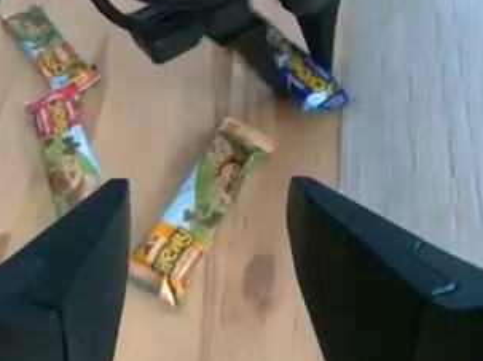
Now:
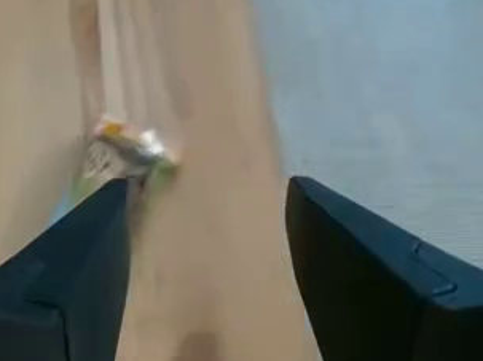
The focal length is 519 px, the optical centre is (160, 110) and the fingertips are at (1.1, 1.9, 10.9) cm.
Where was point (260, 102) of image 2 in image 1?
[338, 117]
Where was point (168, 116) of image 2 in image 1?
[270, 121]
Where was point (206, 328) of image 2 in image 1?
[270, 252]
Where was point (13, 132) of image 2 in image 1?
[169, 124]
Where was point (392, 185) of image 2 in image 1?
[418, 185]
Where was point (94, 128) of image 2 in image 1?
[220, 125]
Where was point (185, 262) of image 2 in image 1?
[262, 213]
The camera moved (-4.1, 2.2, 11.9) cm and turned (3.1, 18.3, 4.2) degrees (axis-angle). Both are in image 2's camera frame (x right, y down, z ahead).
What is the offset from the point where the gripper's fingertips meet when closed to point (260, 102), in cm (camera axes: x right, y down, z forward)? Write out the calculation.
Match in image 1: (338, 117)
Lens distortion: small
With the camera's turn undone = (338, 117) rotated by (-3.1, -18.3, -4.2) degrees = (167, 138)
Disparity in x = 167 − 260 = -93 px
Pixels from centre = 167 − 160 = 7 px
Depth = (focal length × move right − pixels from centre × move ahead) ÷ disparity = (519 × (-4.1) − 7 × 11.9) ÷ (-93) = (-2127.9 − 83.3) ÷ (-93) = -2211.2 ÷ (-93) = 23.8 cm
Right of the camera = (x − centre x) × depth ÷ focal length = (260 − 160) × 23.8 ÷ 519 = 4.6 cm
Down from the camera = (y − centre y) × depth ÷ focal length = (102 − 110) × 23.8 ÷ 519 = -0.4 cm
From the fingertips = (right, down, depth) − fingertips = (4.6, -0.4, 23.8) − (1.1, 1.9, 10.9) = (3.5, -2.3, 12.9) cm
Between the fingers? no
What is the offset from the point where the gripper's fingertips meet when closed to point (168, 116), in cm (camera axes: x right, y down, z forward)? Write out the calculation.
Match in image 1: (270, 121)
Lens distortion: small
With the camera's turn undone = (270, 121) rotated by (-3.1, -18.3, -4.2) degrees = (104, 147)
Disparity in x = 104 − 168 = -64 px
Pixels from centre = 104 − 160 = -56 px
Depth = (focal length × move right − pixels from centre × move ahead) ÷ disparity = (519 × (-4.1) − (-56) × 11.9) ÷ (-64) = (-2127.9 − (-666.4)) ÷ (-64) = -1461.5 ÷ (-64) = 22.8 cm
Right of the camera = (x − centre x) × depth ÷ focal length = (168 − 160) × 22.8 ÷ 519 = 0.4 cm
Down from the camera = (y − centre y) × depth ÷ focal length = (116 − 110) × 22.8 ÷ 519 = 0.3 cm
From the fingertips = (right, down, depth) − fingertips = (0.4, 0.3, 22.8) − (1.1, 1.9, 10.9) = (-0.7, -1.6, 11.9) cm
Between the fingers? no
